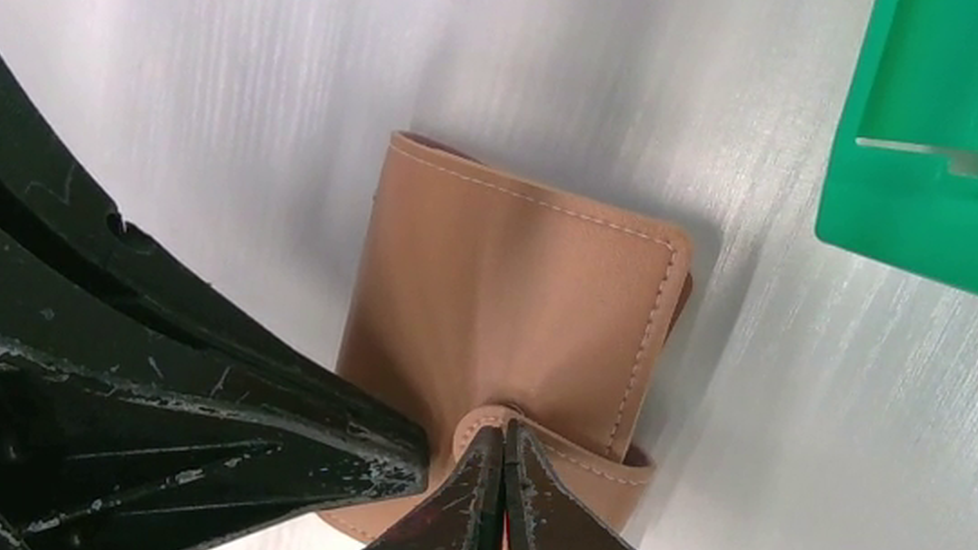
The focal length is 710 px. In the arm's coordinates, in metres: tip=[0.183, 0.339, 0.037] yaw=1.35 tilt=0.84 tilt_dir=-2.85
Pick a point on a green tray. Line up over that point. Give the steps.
Green tray: pixel (944, 189)
Spot straight below the gripper: (560, 411)
Error right in the picture ~ 0.075 m
Error up in the picture ~ 0.051 m
Picture right, in the arm's axes = (cos(yaw), sin(yaw)) = (cos(1.35), sin(1.35)) = (0.219, 0.976)
Picture up, in the arm's axes = (-sin(yaw), cos(yaw)) = (-0.976, 0.219)
Move = error right * picture right + error up * picture up = 0.075 * (0.219, 0.976) + 0.051 * (-0.976, 0.219) = (-0.033, 0.084) m
New position = tip + move = (0.183, 0.339) + (-0.033, 0.084) = (0.150, 0.423) m
Length of the move = sqrt((-0.033)**2 + 0.084**2) = 0.090 m
Lined up already (within 0.02 m)? 0.090 >= 0.02, so no
